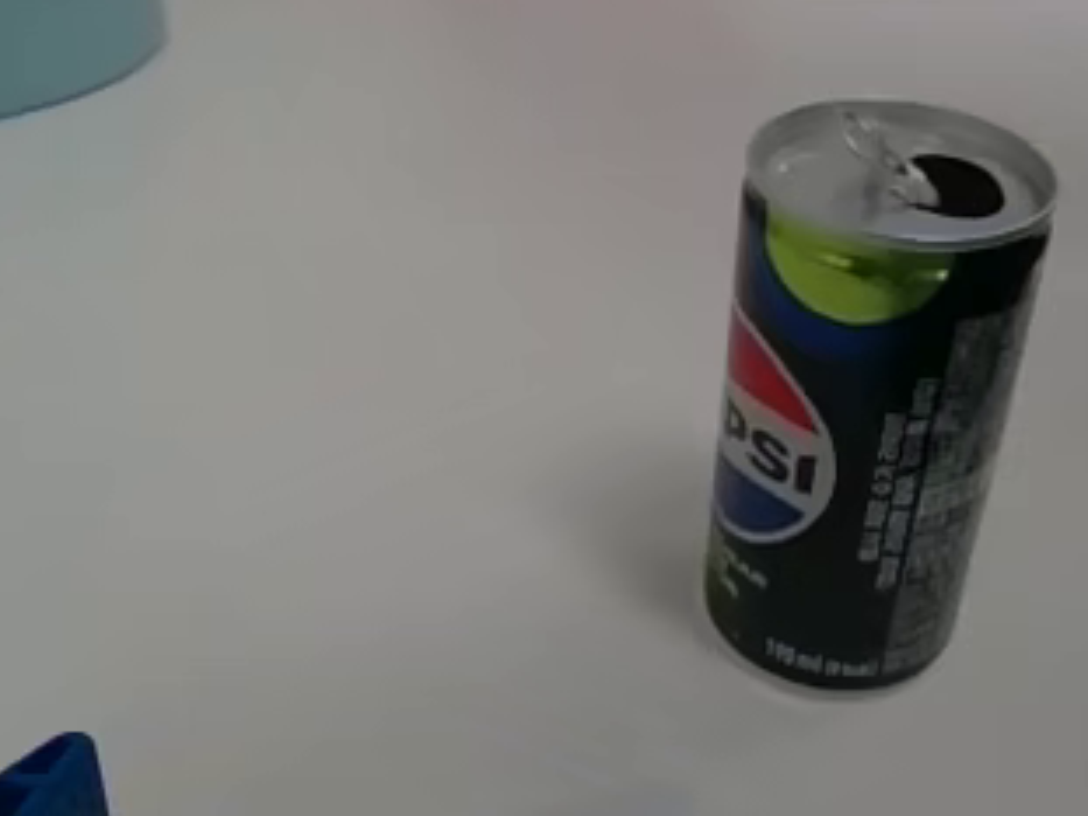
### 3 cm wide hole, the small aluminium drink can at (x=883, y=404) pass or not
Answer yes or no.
no

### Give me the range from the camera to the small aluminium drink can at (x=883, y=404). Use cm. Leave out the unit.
23.0

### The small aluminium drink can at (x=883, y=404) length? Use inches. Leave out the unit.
4.5

